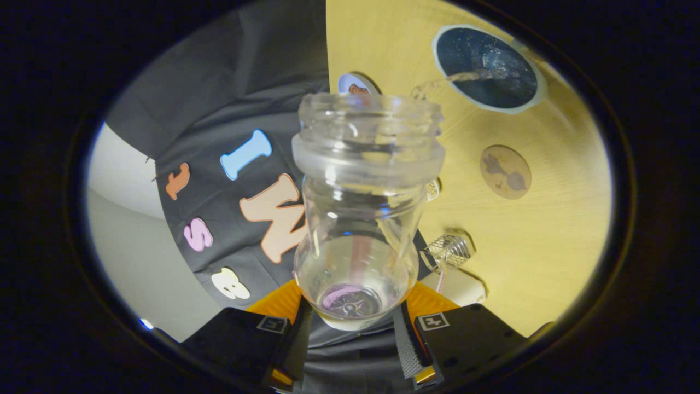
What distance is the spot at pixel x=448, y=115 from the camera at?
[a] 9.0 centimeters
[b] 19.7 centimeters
b

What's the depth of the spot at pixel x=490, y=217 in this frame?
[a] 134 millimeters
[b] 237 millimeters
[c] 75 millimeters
b

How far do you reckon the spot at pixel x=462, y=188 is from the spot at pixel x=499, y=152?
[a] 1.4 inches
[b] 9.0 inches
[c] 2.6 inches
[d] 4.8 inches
d

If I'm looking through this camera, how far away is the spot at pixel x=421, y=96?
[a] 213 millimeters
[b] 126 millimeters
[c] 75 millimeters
a

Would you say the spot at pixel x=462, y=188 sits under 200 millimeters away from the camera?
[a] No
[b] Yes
a

